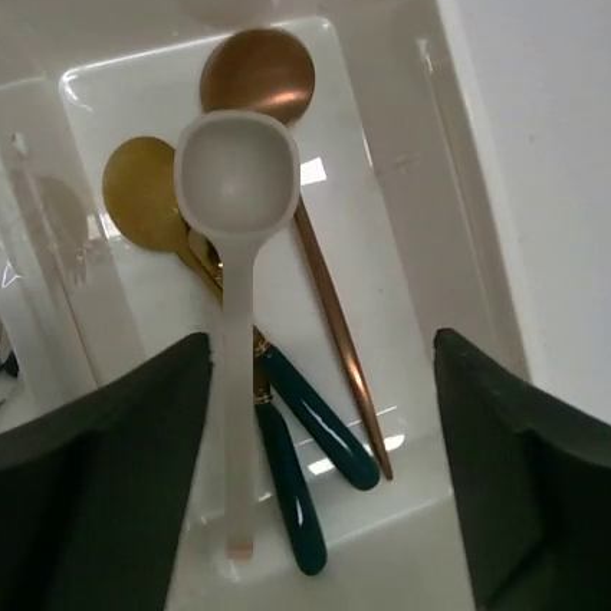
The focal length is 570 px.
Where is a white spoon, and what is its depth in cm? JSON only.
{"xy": [235, 164], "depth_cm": 21.3}
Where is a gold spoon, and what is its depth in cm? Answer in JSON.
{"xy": [260, 71], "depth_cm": 23.4}
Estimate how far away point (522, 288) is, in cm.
18.2
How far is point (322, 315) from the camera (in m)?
0.256
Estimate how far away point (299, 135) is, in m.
0.251
